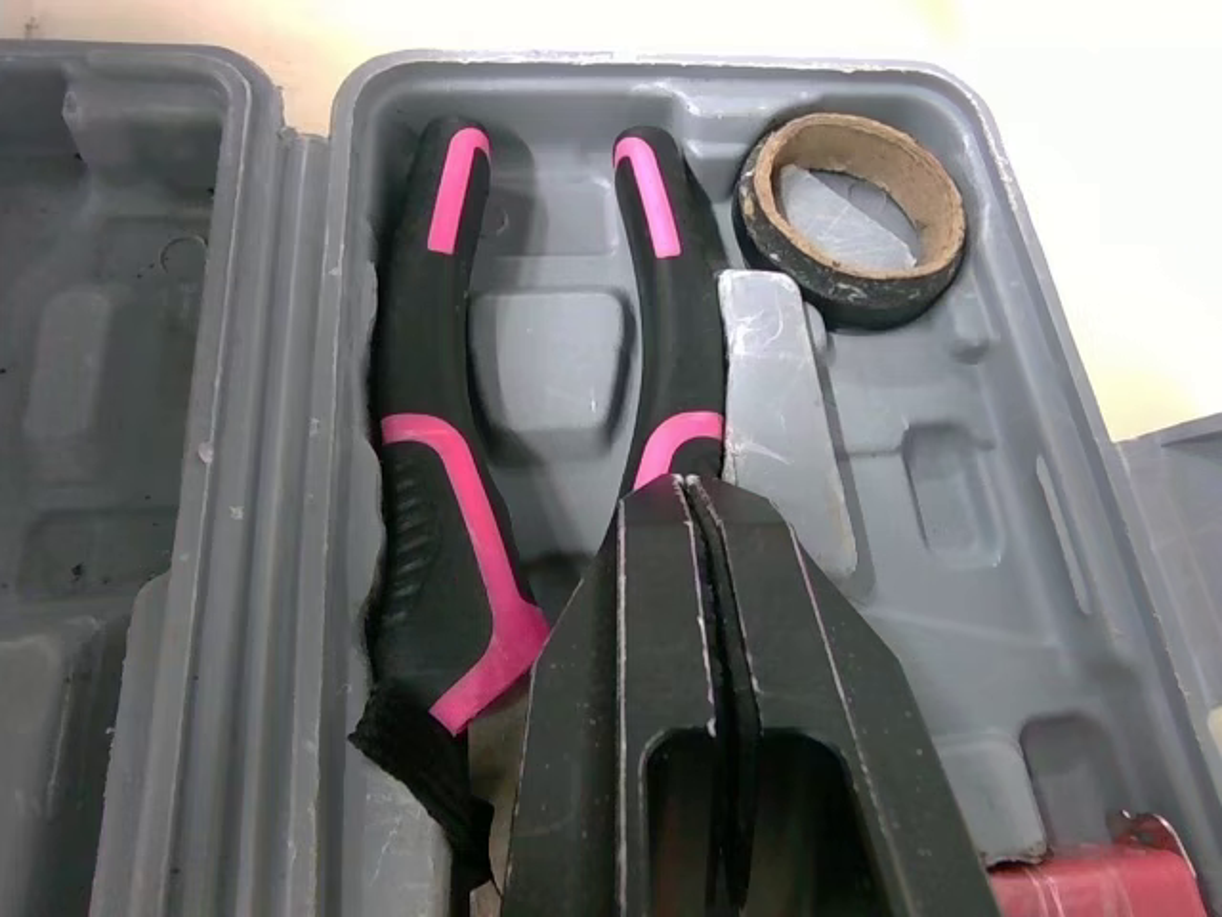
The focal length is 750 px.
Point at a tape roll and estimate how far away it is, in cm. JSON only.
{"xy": [854, 297], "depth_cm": 12.4}
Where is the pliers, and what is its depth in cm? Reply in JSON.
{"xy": [455, 629], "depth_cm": 9.0}
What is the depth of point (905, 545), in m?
0.12
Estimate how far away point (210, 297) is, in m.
0.10
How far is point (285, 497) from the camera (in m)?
0.09
